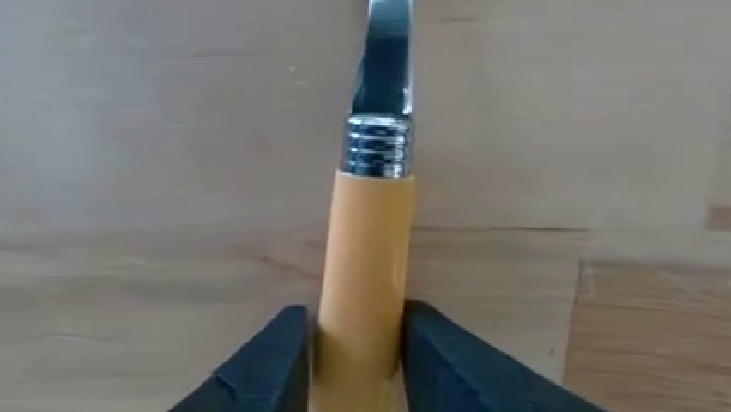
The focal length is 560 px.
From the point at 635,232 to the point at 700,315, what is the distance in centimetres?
2.2

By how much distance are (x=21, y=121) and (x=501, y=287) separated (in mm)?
95

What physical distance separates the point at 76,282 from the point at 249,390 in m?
0.058

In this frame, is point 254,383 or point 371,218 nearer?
point 254,383

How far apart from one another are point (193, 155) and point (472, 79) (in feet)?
0.167

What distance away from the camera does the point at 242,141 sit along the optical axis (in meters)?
0.099

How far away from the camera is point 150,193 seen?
101mm

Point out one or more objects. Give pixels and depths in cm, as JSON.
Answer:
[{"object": "spoon", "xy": [369, 230], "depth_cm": 9.2}]

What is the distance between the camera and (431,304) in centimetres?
10.9

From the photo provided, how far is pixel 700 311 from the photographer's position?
0.362 ft

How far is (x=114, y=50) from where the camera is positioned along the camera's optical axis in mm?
94

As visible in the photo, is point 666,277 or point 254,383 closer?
point 254,383

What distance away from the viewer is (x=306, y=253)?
0.105 metres

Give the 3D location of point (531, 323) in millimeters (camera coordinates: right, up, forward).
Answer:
(32, -23, 110)

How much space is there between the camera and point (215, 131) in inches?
3.88

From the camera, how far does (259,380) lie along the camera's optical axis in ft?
0.231

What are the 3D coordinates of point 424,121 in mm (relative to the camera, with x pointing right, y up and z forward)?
(10, 15, 99)

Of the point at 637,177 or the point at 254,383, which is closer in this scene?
the point at 254,383
